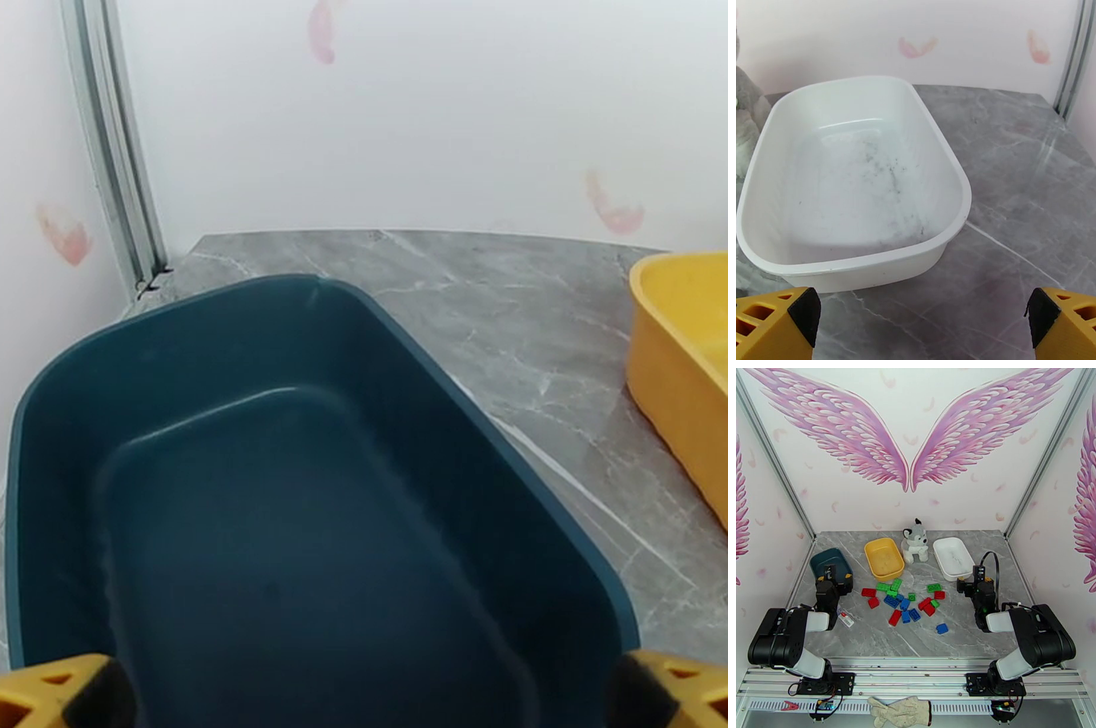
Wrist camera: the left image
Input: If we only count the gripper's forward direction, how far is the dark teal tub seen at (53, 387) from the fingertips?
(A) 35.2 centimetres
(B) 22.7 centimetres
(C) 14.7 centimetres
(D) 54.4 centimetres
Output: C
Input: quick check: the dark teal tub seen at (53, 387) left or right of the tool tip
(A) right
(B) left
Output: B
